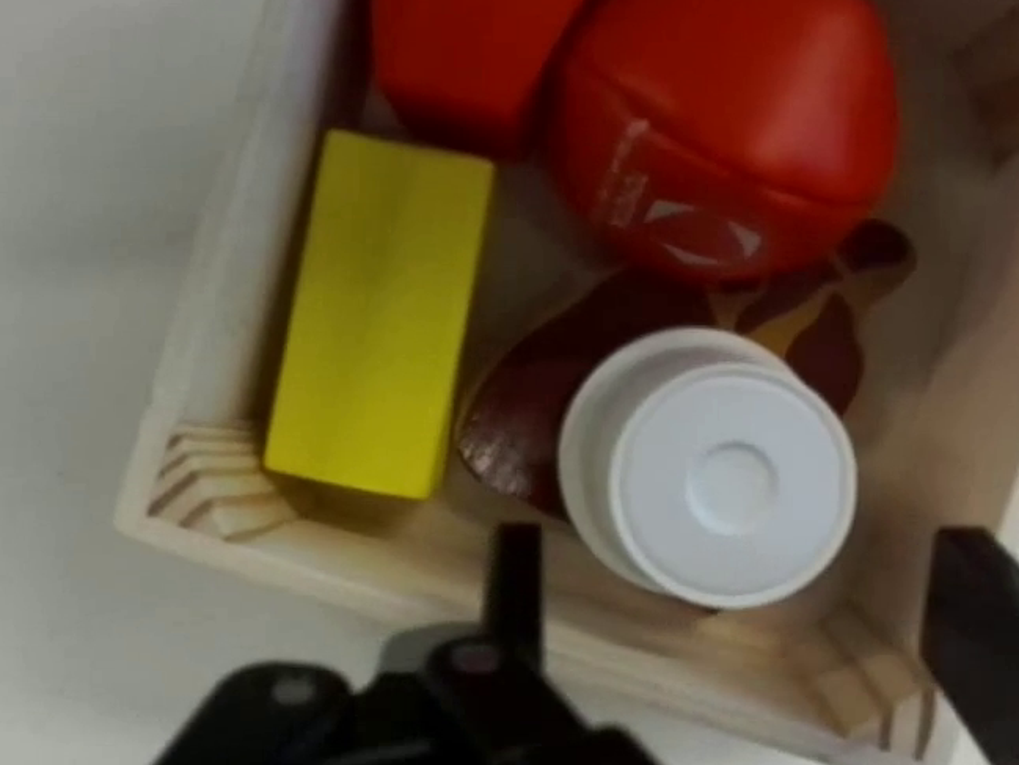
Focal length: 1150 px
Operator: Viewing this photo the right way up, on which side of the coffee pod does the yellow block at (379, 316) appear: right or left?
Robot: Left
Operator: If the picture were gradually cropped from its right side, which of the coffee pod or the yellow block at (379, 316) would survive longer?
Robot: The yellow block
Operator: Sweeping your gaze down the frame from its upper edge, which would you notice first, the yellow block at (379, 316) or the coffee pod?
Robot: The yellow block
Operator: A graduated filter darkens the photo progressively toward its bottom edge. Which of the coffee pod or the yellow block at (379, 316) gets darkened more?
Robot: The coffee pod
